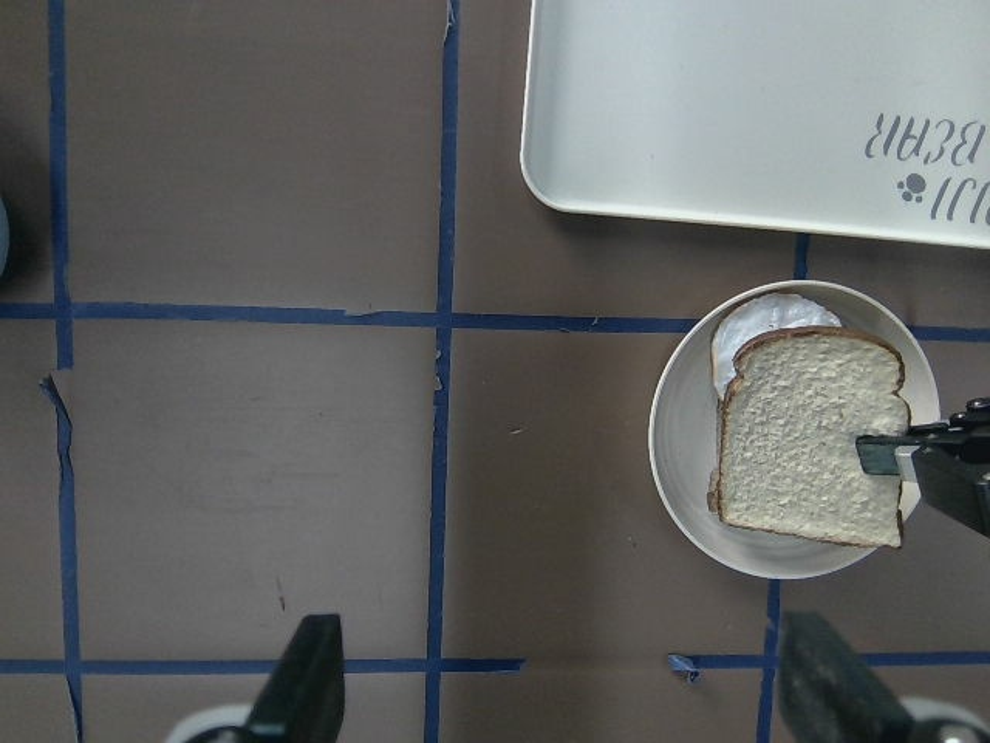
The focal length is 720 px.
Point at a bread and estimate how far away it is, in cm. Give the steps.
Location: (812, 387)
Endpoints: (803, 537), (826, 327)
Span in pixels = sqrt((826 - 803)**2 + (537 - 327)**2) = 211 px
Physical span ~ 13.0 cm
Depth = focal length * physical span / span in pixels = 720 * 13.0 / 211 = 44.4 cm
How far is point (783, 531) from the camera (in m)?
0.45
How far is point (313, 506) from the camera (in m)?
0.48
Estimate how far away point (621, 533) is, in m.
0.50
